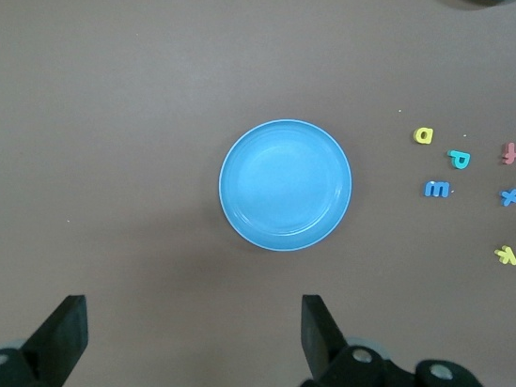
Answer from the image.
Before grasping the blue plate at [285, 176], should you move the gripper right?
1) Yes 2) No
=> 1) Yes
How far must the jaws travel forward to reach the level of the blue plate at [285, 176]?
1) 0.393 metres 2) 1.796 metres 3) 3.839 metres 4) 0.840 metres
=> 1) 0.393 metres
